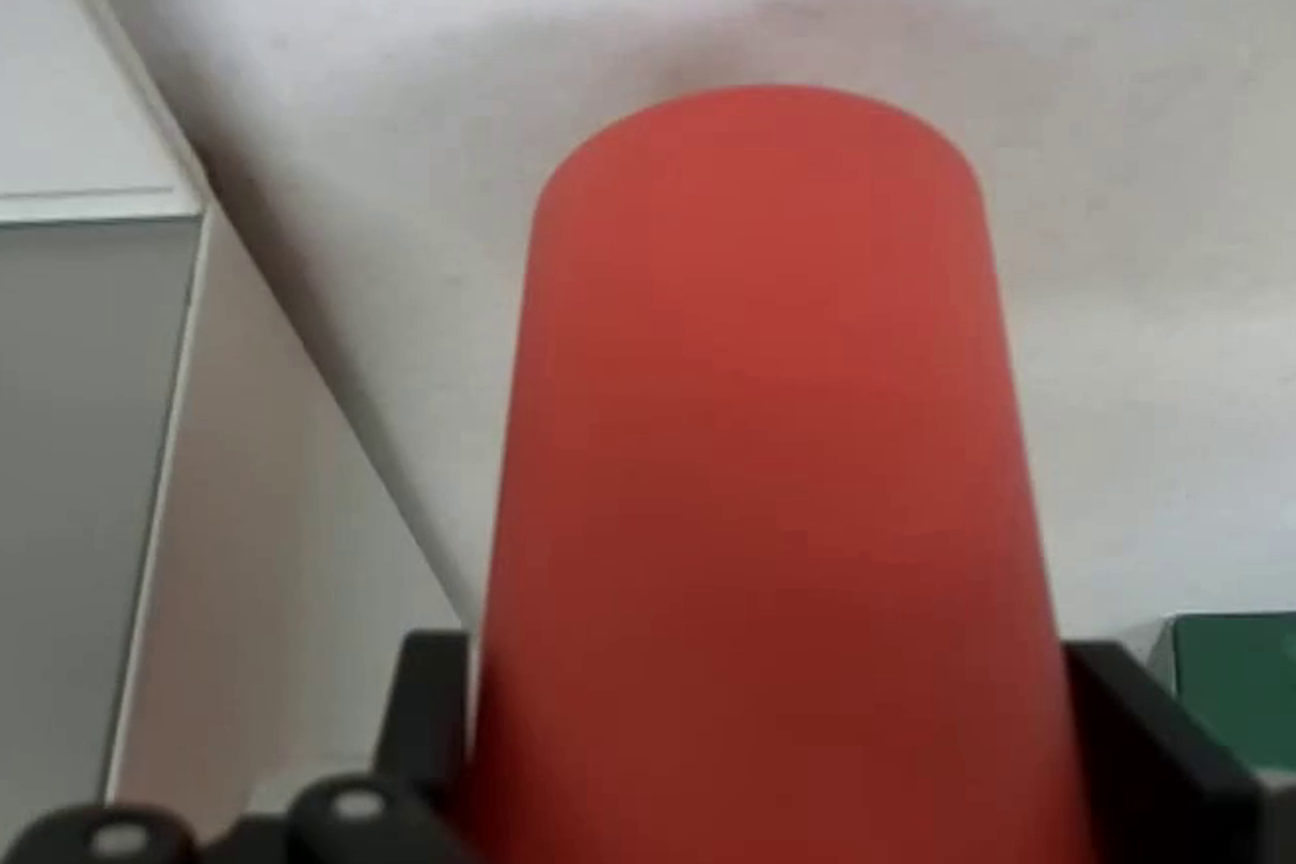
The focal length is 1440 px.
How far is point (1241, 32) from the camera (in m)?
0.20
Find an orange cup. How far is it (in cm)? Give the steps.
Location: (769, 504)
Edge pixels: (482, 627), (1037, 532)
Apparent size = √((1037 − 482)² + (627 − 532)²) = 563 px
Physical size ≈ 6.1 cm
Distance = focal length × physical size / apparent size = 1440 × 6.1 / 563 = 15.6 cm
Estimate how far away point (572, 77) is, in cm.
22.2
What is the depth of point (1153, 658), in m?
0.44
